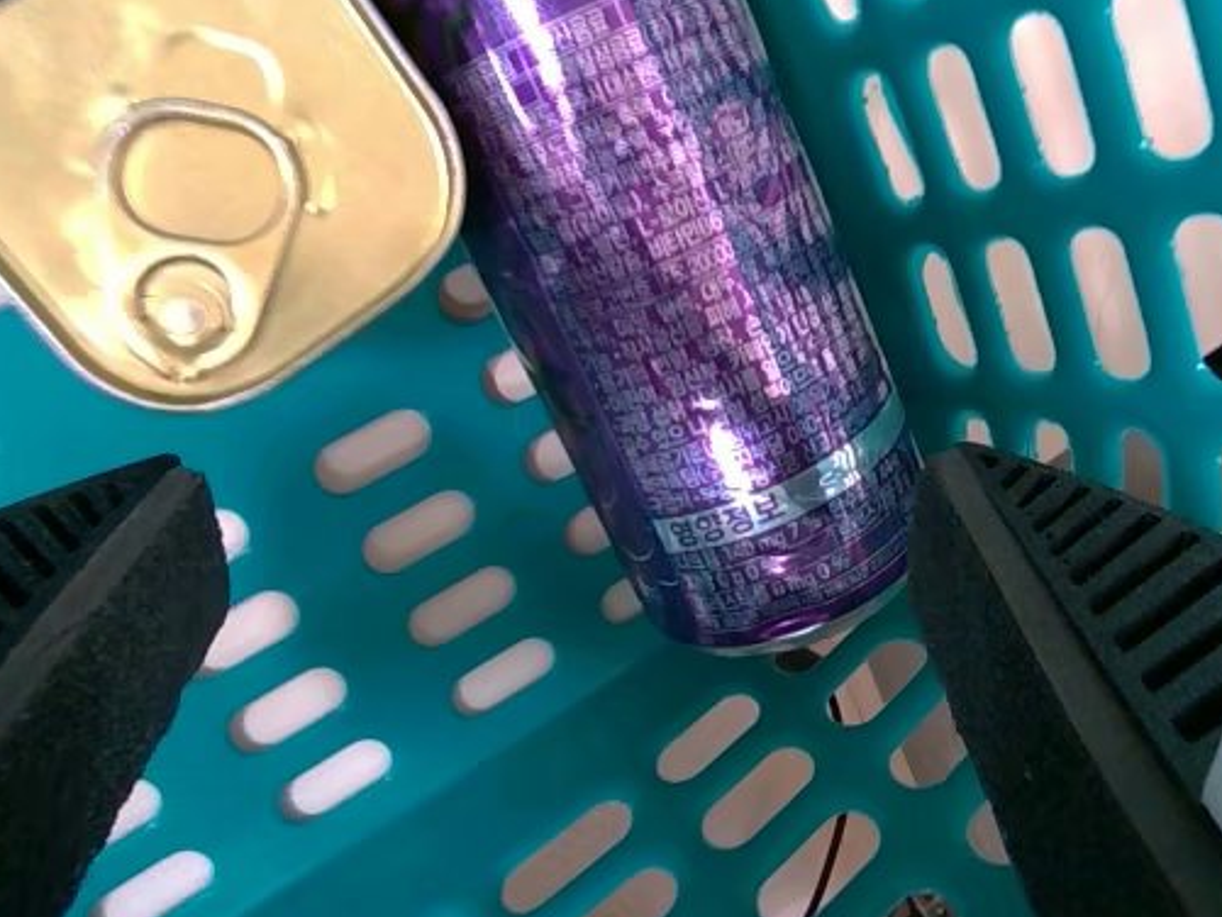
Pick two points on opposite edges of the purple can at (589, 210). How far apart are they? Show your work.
Real span ≈ 5.2 cm
Edge pixels: (476, 265), (787, 114)
Apparent span = √((787 - 476)² + (265 - 114)²) = 346 px
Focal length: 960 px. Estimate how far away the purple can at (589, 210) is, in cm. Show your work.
Distance = focal length × real span / apparent span = 960 × 5.2 / 346 = 14.4 cm
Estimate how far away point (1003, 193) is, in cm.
15.9
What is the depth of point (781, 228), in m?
0.140
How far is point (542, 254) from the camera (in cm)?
13.7
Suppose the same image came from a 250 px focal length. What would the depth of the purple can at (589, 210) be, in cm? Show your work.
Distance = focal length × real span / apparent span = 250 × 5.2 / 346 = 3.8 cm
